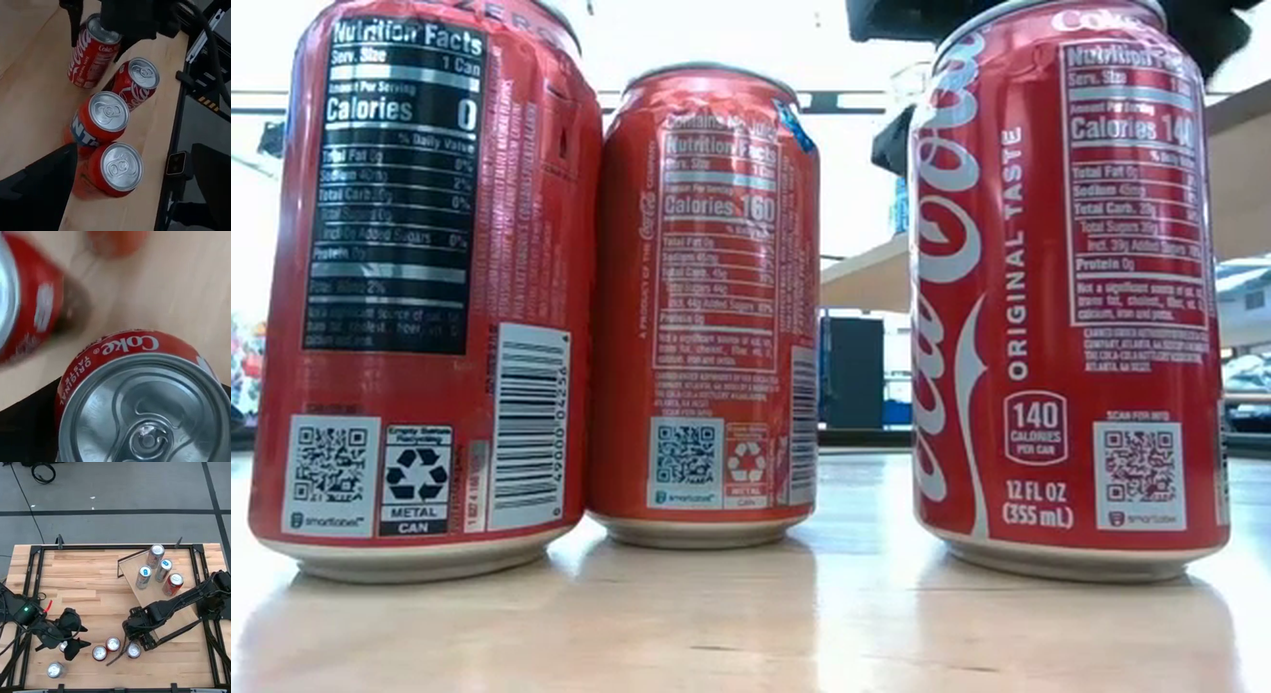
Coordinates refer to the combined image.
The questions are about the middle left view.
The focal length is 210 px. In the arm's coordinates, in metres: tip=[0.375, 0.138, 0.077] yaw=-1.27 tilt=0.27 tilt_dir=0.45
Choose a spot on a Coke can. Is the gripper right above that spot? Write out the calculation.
Coke can: at (144, 399)
Where the gripper would land: (135, 383)
Offset right in the image: about 0.001 m
Offset up in the image: about 0.005 m, after correcting for the viewing angle (in raw pixels, the point is below the landing spot)
Image right, in the arm's axes = (cos(yaw), sin(yaw)) = (cos(-1.27), sin(-1.27)) = (0.296, -0.955)
Image up, in the arm's axes = (-sin(yaw), cos(yaw)) = (0.955, 0.296)
Move = offset right * image right + offset up * image up = 0.001 * (0.296, -0.955) + 0.005 * (0.955, 0.296) = (0.005, 0.001) m
Goal = tip + move = (0.375, 0.138) + (0.005, 0.001) = (0.380, 0.139) m
Distance to move = sqrt(0.005^2 + 0.001^2) = 0.005 m
Lined up (within 0.02 m)? 0.005 < 0.02, so yes
